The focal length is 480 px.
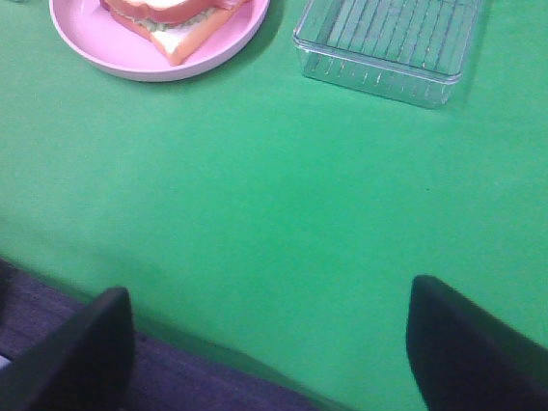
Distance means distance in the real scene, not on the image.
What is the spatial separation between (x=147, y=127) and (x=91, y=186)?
0.067m

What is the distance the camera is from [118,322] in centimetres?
10.8

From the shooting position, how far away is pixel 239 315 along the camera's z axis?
342 mm

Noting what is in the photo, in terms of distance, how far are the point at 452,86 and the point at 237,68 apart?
7.18 inches

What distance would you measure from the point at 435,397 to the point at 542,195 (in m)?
0.308

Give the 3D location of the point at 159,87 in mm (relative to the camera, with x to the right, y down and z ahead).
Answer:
(-101, -104, 420)

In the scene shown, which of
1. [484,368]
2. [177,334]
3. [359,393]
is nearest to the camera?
[484,368]

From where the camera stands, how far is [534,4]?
430 millimetres

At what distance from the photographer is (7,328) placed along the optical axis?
3.217ft

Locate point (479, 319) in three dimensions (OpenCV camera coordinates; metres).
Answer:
(0.040, 0.022, 0.097)

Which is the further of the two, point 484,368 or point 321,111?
point 321,111

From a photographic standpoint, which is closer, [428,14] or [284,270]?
[284,270]

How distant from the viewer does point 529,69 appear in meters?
0.405

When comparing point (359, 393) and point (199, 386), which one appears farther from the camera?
point (199, 386)

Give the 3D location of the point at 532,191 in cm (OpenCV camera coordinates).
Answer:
(19.1, -1.1, 36.5)

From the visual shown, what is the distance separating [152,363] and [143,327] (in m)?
0.600

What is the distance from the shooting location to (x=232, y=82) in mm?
417

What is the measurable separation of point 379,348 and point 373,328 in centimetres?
1.3

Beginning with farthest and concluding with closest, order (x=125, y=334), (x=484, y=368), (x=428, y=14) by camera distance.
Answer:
(x=428, y=14), (x=125, y=334), (x=484, y=368)

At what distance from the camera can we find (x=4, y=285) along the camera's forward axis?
1012 mm

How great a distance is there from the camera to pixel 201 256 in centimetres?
36.0

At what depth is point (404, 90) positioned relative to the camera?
1.278 feet

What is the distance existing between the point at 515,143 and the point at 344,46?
160 millimetres
